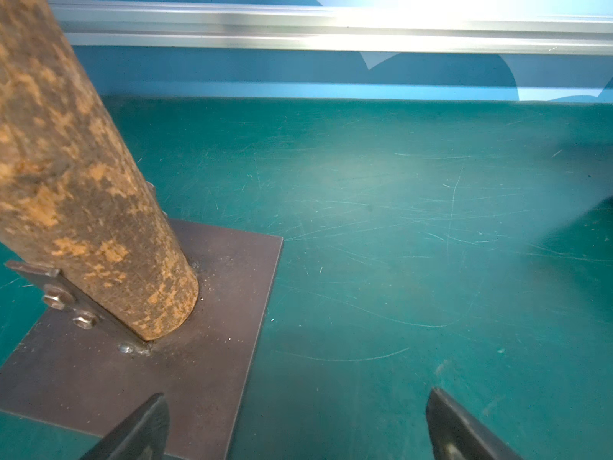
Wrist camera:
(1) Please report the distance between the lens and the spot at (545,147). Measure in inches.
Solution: 12.1 inches
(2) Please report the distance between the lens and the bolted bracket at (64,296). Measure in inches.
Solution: 3.8 inches
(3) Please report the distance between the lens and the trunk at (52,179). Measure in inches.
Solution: 2.9 inches
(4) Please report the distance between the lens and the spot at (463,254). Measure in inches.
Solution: 8.1 inches
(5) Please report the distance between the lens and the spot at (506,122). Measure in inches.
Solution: 13.3 inches
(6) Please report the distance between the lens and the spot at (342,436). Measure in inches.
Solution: 5.2 inches
